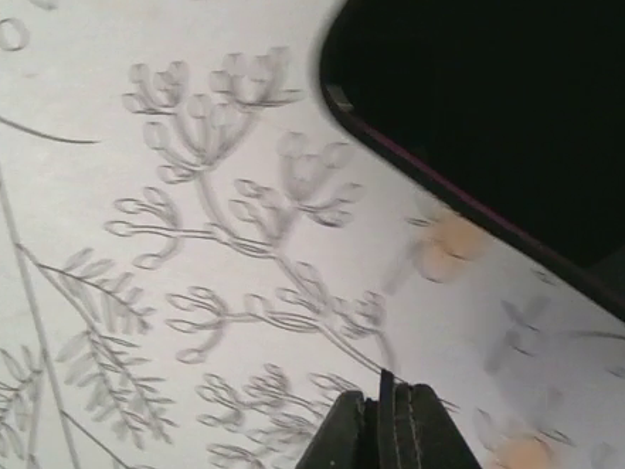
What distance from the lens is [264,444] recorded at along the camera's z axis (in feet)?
0.480

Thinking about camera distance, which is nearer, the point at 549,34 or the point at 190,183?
the point at 549,34

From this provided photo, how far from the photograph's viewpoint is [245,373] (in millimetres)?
142

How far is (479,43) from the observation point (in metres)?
0.112

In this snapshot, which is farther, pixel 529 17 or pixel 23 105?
pixel 23 105

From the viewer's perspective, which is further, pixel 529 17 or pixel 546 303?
pixel 546 303

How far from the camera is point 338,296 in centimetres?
13.6

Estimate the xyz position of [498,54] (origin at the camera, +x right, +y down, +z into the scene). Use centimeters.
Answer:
(3.6, -3.5, 11.2)

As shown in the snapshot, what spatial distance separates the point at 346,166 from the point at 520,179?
0.036 meters

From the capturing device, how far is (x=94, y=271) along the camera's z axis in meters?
0.139

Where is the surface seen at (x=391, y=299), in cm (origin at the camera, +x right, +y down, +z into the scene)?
(1.8, 1.4, 13.5)

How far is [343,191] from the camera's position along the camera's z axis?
13.1 centimetres

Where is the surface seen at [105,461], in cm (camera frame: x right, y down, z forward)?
(-4.8, 5.3, 15.0)

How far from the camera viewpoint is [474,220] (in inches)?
4.82

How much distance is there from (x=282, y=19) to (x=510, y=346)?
87 mm

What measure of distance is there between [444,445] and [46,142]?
0.343 ft

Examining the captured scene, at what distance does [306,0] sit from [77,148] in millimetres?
57

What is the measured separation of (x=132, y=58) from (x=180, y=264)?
4.4 centimetres

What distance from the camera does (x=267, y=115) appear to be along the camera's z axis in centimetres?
12.8

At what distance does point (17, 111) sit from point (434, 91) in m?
0.086

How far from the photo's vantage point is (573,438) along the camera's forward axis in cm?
14.0
